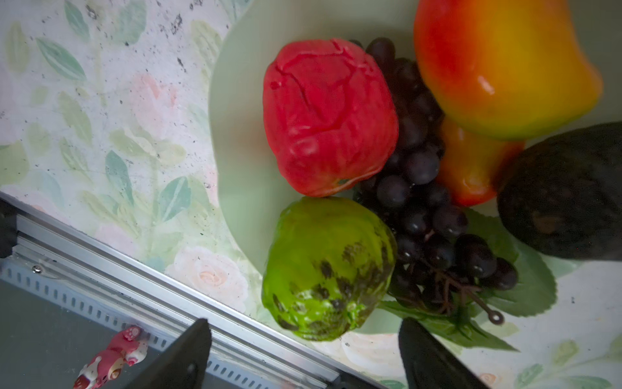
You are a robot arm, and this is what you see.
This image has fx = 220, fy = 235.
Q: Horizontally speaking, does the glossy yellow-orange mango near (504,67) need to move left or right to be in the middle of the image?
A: Left.
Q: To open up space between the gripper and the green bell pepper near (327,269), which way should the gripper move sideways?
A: Left.
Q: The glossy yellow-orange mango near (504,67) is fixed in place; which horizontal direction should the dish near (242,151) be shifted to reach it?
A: Right.
